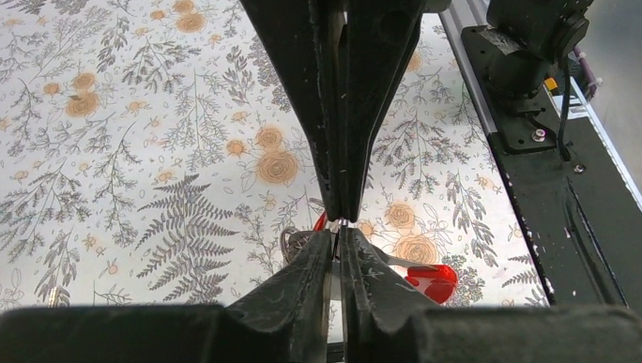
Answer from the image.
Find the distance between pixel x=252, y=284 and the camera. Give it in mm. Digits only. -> 377
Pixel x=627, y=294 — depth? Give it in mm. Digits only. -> 345
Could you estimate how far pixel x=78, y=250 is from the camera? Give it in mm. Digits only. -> 406
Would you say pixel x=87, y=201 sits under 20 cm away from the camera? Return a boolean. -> false
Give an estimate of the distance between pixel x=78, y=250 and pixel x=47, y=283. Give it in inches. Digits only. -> 1.5
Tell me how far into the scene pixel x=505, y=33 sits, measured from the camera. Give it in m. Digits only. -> 0.393
